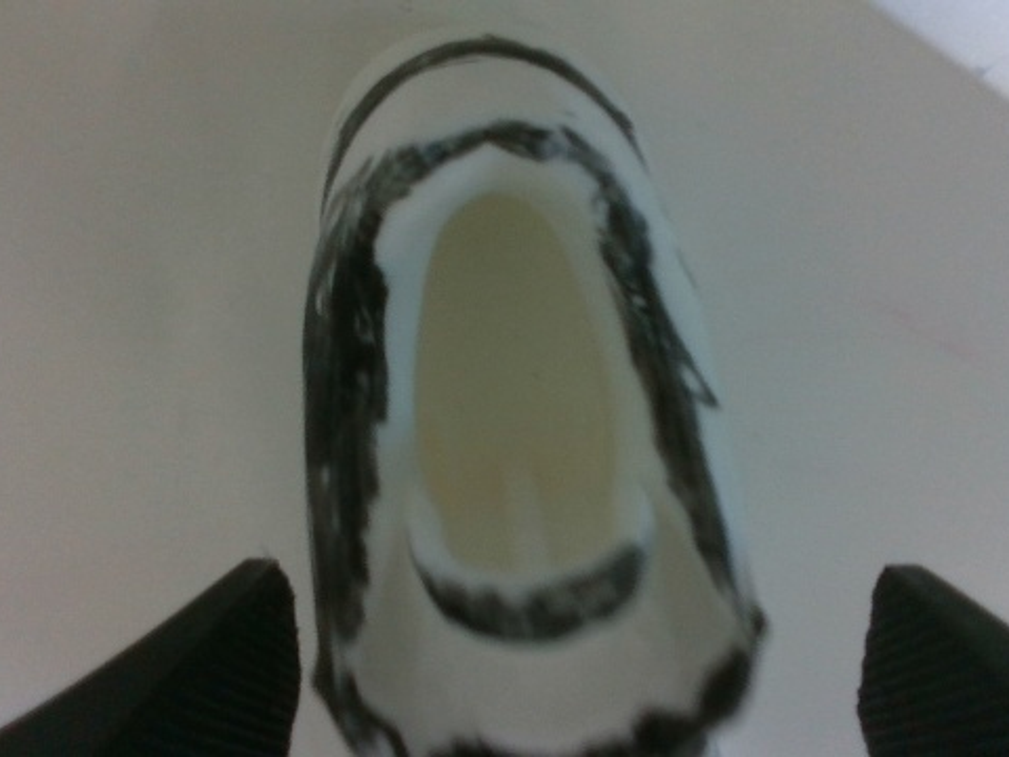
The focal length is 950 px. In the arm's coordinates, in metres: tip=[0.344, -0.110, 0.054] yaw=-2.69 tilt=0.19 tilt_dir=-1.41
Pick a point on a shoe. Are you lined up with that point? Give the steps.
Shoe: at (522, 400)
Spot straight below the gripper: (575, 639)
Gap right in the picture ~ -0.005 m
Gap up in the picture ~ 0.022 m
Picture right, in the arm's axes = (cos(yaw), sin(yaw)) = (cos(-2.69), sin(-2.69)) = (-0.900, -0.436)
Picture up, in the arm's axes = (-sin(yaw), cos(yaw)) = (0.436, -0.900)
Move = gap right * picture right + gap up * picture up = -0.005 * (-0.900, -0.436) + 0.022 * (0.436, -0.900) = (0.014, -0.018) m
New position = tip + move = (0.344, -0.110) + (0.014, -0.018) = (0.358, -0.128) m
Distance to move = sqrt(0.014**2 + (-0.018)**2) = 0.023 m
Lined up (within 0.02 m)? 0.023 >= 0.02, so no
